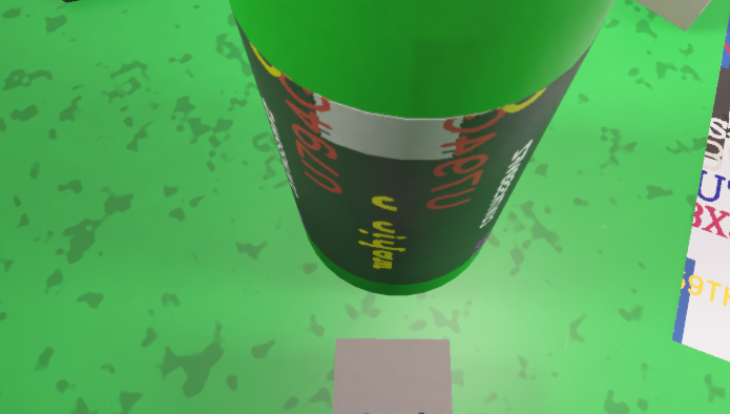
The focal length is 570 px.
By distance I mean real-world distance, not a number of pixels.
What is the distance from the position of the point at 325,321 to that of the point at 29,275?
0.337ft

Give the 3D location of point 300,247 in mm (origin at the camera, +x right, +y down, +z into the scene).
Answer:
(-23, 14, 201)

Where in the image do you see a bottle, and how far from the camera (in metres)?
[414,81], 0.079 metres

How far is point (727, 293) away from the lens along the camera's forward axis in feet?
0.63

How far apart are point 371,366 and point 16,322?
0.12m

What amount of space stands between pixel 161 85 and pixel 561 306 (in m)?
0.17

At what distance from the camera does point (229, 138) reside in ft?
0.72

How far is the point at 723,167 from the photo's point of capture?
210mm

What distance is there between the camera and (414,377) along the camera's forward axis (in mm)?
153

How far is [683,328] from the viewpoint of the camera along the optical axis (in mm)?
188

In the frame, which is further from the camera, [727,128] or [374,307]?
[727,128]

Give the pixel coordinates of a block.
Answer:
[392,385]

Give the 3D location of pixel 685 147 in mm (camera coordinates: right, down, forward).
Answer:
(124, -23, 214)

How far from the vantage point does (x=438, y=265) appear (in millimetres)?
166

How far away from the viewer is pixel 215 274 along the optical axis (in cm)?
19.8

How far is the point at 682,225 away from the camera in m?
0.20

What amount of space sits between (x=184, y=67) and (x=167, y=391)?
0.12 metres
